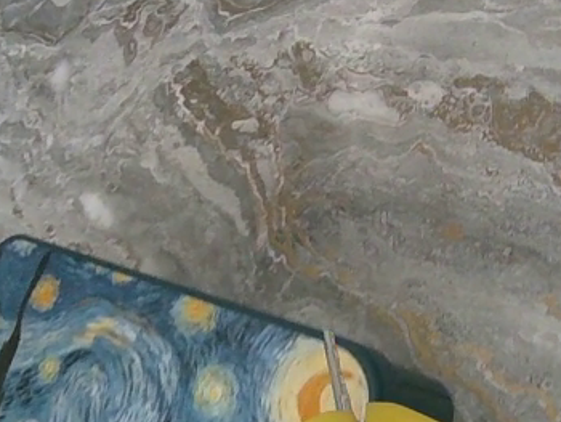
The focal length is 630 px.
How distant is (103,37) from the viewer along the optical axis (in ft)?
1.32

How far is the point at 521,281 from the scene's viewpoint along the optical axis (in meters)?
0.22

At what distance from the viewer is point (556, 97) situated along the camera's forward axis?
9.34 inches

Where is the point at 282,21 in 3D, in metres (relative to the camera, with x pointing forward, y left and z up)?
(0.328, -0.002, 0.099)

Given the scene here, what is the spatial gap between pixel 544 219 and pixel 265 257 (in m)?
0.12

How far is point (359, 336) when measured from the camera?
24.7 cm

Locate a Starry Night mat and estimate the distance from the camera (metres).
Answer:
(95,413), 0.203 metres

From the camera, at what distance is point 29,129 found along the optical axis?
0.41 metres

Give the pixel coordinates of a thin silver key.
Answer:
[337, 392]

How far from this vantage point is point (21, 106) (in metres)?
0.42

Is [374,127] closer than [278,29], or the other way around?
[374,127]

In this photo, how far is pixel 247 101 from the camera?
0.32 metres

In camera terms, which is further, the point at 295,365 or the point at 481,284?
the point at 481,284

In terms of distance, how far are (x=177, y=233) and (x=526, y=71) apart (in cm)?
17.9

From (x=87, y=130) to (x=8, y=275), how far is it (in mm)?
149

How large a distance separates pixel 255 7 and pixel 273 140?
0.284ft

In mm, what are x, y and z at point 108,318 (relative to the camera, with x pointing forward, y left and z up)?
(214, 56, -35)

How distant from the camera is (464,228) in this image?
0.24 meters

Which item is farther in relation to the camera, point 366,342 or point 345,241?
point 345,241
